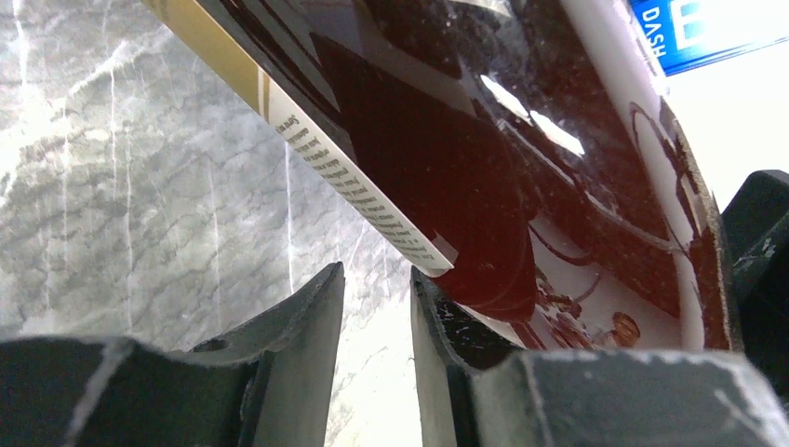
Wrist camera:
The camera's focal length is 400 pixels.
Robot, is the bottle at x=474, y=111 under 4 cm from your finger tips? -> no
